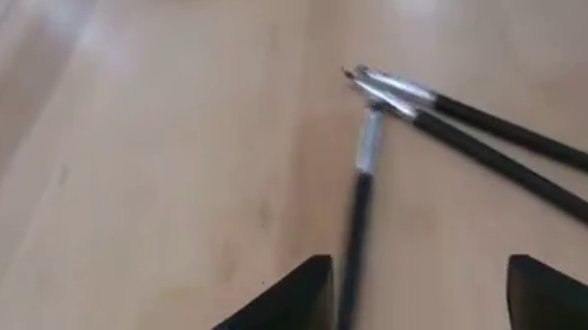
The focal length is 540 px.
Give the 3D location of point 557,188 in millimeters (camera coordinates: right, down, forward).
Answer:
(84, 7, 160)

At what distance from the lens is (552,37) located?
0.218 metres

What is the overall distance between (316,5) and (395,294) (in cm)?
16.2

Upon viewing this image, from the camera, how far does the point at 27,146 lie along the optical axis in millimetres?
229

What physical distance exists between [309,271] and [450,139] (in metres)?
0.108

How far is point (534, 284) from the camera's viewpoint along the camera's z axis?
8.5cm

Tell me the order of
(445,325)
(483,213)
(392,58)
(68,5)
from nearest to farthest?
(445,325), (483,213), (392,58), (68,5)

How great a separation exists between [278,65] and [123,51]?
77mm

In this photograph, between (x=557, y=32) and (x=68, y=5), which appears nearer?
(x=557, y=32)

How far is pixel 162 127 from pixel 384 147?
89mm

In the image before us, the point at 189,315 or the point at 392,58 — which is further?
the point at 392,58

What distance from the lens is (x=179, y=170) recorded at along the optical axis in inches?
7.99

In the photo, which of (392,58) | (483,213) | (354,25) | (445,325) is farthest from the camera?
(354,25)

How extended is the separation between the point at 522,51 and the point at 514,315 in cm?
15.2

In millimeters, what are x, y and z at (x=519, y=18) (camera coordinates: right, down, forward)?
(101, -66, 230)

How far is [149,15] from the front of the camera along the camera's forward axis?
28.3cm

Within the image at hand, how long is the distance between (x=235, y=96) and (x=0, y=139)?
95 mm

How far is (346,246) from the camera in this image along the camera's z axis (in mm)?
165

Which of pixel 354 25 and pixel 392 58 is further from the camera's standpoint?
pixel 354 25

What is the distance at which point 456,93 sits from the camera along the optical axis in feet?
0.669

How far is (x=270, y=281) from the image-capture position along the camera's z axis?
0.163 m

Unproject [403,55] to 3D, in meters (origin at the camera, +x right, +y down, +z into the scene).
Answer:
(0.047, -0.047, 0.226)

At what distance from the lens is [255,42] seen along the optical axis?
251 mm
